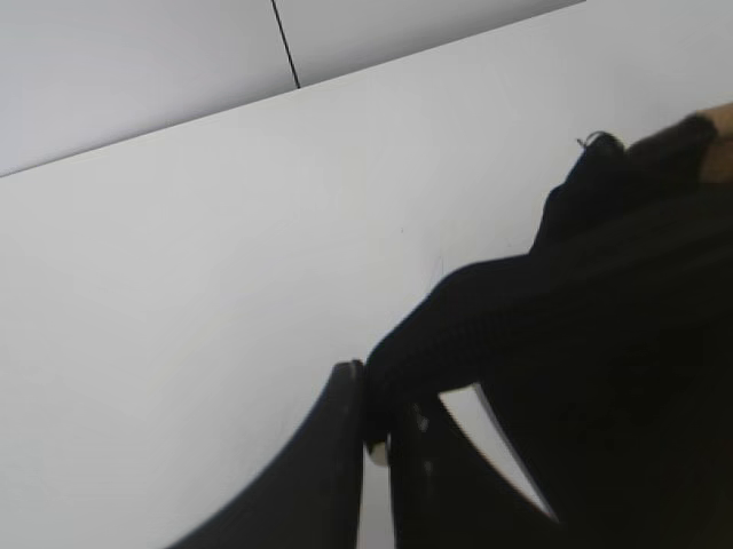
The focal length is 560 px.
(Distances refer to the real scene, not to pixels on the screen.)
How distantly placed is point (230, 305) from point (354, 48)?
25.2cm

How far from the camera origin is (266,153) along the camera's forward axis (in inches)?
17.20

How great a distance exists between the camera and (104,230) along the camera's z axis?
417 millimetres

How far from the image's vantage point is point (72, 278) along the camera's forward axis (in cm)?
39.7

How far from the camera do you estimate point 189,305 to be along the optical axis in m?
0.370

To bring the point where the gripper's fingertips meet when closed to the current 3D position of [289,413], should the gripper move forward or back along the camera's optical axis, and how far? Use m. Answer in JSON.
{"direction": "forward", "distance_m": 0.200}

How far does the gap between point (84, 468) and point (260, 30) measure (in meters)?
0.329

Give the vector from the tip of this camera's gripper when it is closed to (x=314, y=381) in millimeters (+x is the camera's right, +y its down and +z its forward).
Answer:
(-33, 38, 208)

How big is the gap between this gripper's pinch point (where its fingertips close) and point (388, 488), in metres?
0.190

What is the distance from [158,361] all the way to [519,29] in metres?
0.383

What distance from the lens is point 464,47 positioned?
0.473 m

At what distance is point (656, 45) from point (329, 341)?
34.2cm

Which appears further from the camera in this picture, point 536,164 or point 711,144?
point 536,164

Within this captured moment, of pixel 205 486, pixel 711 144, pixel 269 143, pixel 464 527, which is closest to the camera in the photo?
pixel 464 527

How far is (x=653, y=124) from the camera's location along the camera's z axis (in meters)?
0.395

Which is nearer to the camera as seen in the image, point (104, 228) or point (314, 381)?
point (314, 381)

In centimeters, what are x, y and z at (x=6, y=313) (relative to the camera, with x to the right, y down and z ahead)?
(-24.6, 4.0, 38.8)

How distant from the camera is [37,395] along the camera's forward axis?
35.0cm

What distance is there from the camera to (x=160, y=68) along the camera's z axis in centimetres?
43.9

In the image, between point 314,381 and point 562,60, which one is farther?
point 562,60

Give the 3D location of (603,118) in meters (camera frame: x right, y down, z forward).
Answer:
(0.169, -0.098, 0.406)

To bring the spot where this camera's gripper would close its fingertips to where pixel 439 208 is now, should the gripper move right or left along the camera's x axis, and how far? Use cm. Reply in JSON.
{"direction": "right", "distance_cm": 4.7}

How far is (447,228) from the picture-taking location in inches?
14.76

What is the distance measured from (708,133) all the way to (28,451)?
0.369 metres

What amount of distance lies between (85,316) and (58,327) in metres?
0.018

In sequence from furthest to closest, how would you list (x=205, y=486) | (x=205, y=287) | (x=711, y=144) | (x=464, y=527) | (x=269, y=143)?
1. (x=269, y=143)
2. (x=205, y=287)
3. (x=205, y=486)
4. (x=711, y=144)
5. (x=464, y=527)

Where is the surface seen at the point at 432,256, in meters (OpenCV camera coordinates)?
(0.043, 0.001, 0.364)
